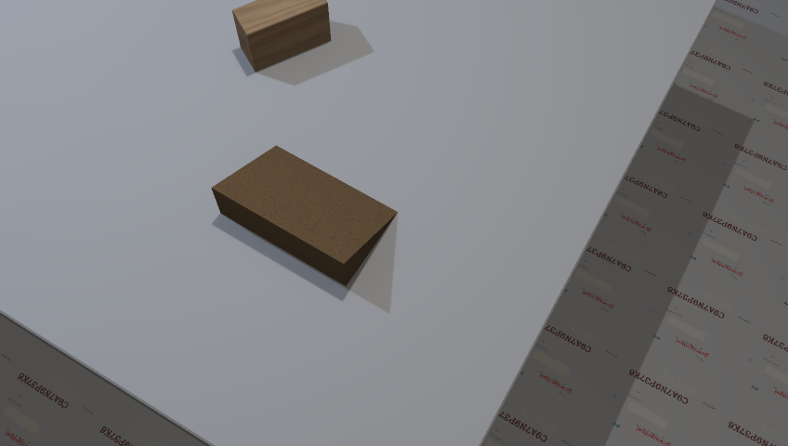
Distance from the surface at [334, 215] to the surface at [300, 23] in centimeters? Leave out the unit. 23.5
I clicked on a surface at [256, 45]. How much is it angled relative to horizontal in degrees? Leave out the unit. 90
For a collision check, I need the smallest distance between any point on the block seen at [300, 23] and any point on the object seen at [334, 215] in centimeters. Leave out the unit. 10.4
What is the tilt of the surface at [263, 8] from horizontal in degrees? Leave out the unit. 0
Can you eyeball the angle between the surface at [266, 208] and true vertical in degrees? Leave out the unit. 62
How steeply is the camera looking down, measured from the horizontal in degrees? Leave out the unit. 62
